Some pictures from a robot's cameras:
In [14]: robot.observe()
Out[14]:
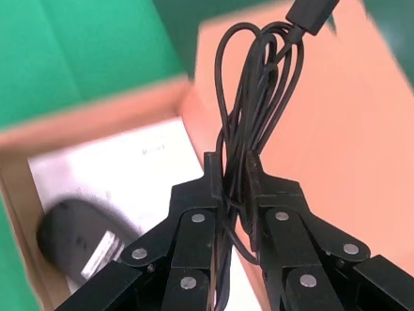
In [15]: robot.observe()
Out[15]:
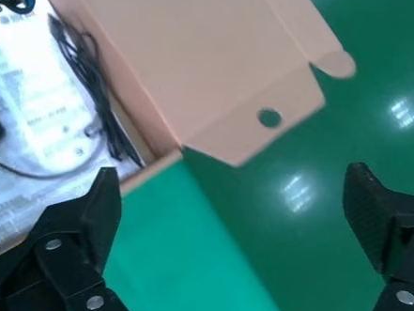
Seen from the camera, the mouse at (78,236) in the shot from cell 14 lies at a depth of 307 mm.
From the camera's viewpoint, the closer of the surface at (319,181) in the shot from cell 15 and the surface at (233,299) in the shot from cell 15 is the surface at (233,299) in the shot from cell 15.
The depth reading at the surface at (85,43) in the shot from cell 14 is 413 mm.
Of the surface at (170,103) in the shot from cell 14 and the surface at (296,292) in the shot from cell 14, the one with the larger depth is the surface at (170,103) in the shot from cell 14.
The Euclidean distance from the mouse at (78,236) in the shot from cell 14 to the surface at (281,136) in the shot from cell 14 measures 198 mm.
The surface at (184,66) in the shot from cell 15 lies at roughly 391 mm from the camera.
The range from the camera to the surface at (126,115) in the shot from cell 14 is 373 mm.
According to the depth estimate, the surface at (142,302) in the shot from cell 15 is 371 mm from the camera.
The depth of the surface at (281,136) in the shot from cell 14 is 381 mm.
